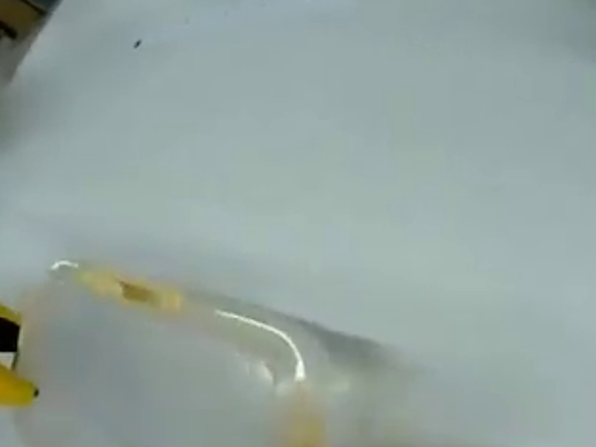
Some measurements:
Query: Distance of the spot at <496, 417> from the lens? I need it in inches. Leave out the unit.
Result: 5.6
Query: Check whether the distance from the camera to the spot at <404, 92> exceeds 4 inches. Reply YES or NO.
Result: YES
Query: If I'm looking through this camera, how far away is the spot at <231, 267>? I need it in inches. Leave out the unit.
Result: 9.0
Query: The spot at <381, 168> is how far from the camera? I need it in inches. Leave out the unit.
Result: 8.3
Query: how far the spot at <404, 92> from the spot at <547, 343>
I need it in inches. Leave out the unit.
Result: 6.0
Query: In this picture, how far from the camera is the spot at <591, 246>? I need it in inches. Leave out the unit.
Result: 5.9
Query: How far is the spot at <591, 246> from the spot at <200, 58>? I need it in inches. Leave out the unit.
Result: 12.4
